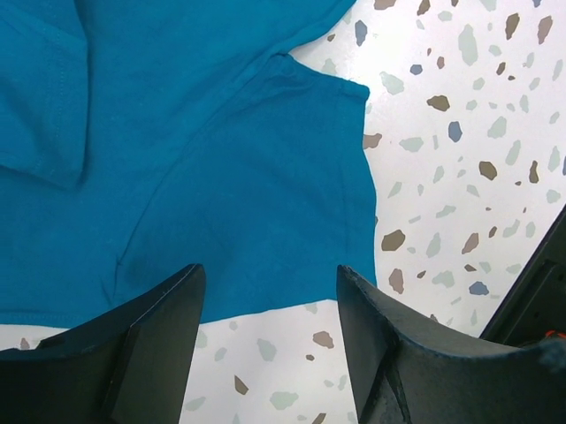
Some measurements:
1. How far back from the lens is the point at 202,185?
0.225 m.
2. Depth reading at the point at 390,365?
0.076 m.
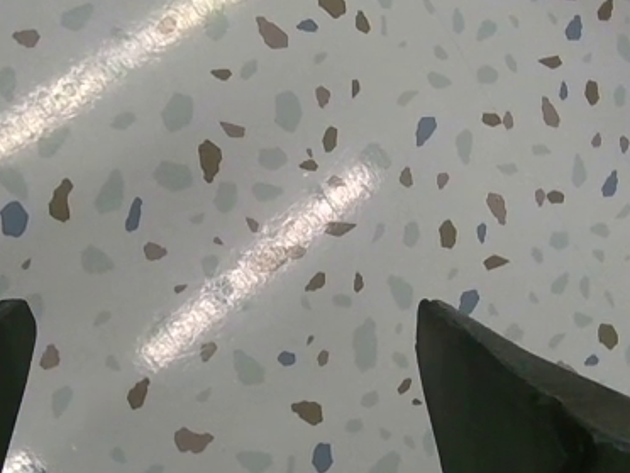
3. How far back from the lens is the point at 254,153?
0.333 m.
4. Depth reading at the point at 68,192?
0.292 m.
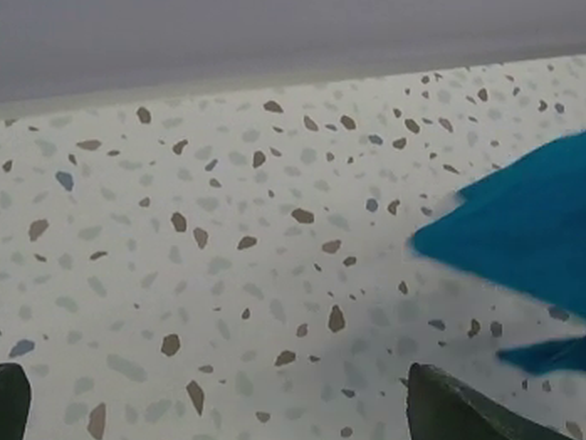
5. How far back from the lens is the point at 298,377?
0.510 m.
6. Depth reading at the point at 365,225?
0.609 m.
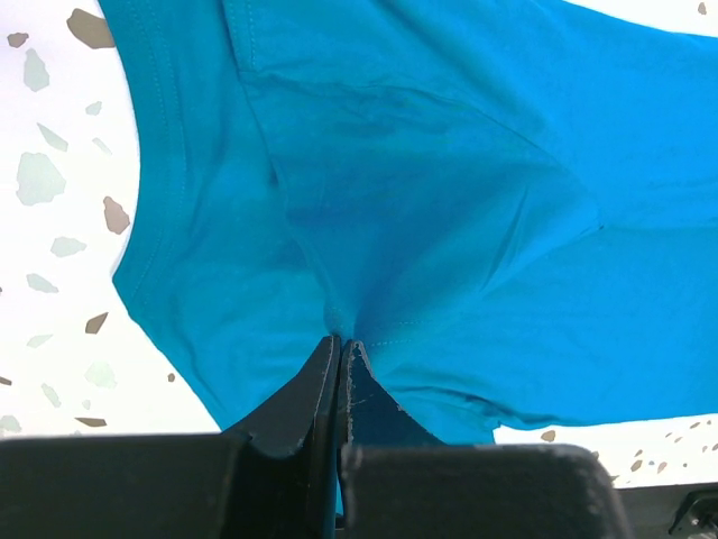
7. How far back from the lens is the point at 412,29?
0.219 m.
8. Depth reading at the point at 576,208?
0.290 m.
